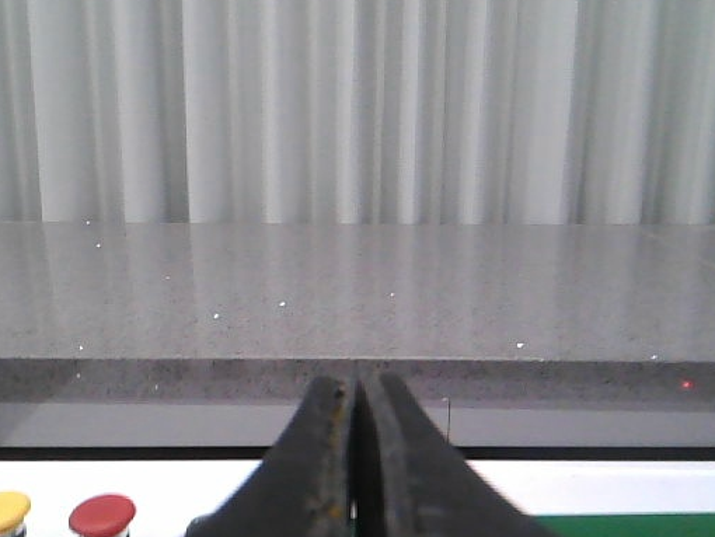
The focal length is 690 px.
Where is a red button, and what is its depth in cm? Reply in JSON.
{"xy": [103, 516], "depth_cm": 40.9}
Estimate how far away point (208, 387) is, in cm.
60.3
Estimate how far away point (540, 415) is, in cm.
60.9
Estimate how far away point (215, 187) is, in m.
1.18
